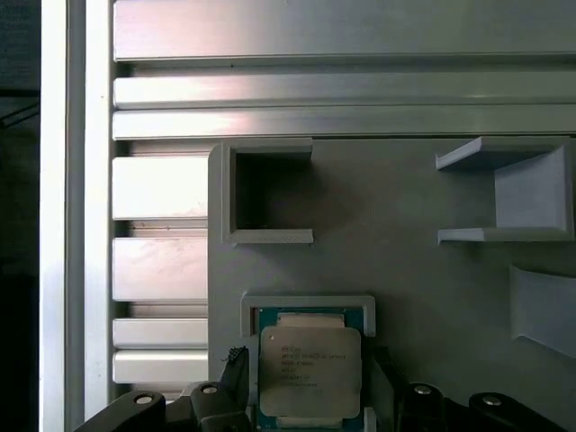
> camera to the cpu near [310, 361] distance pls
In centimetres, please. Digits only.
14.9
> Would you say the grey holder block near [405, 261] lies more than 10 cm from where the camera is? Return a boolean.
true
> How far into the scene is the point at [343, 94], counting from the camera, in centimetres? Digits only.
17.5
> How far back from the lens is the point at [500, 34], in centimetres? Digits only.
17.4
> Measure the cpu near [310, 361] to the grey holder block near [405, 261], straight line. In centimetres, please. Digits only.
6.3
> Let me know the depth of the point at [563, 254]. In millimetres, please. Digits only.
165
